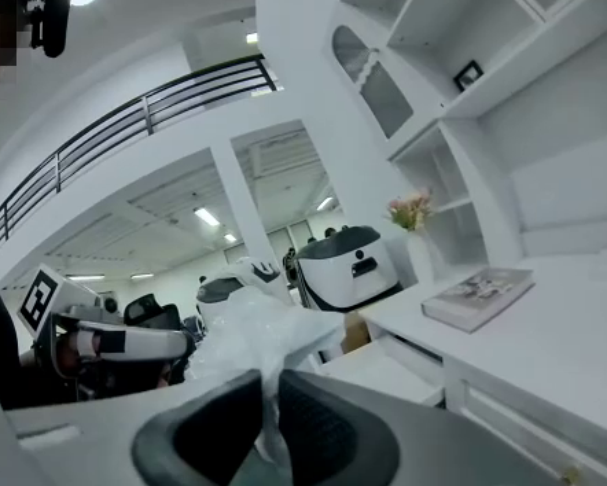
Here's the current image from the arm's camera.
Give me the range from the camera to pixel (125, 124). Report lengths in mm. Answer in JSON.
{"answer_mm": 1939}
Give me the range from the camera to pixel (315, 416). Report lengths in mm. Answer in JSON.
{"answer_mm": 69}
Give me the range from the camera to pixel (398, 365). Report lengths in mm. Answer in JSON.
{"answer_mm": 635}
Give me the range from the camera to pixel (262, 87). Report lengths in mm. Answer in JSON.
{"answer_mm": 2385}
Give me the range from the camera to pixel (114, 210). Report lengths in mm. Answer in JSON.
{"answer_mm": 2178}
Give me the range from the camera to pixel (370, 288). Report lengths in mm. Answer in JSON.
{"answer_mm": 1180}
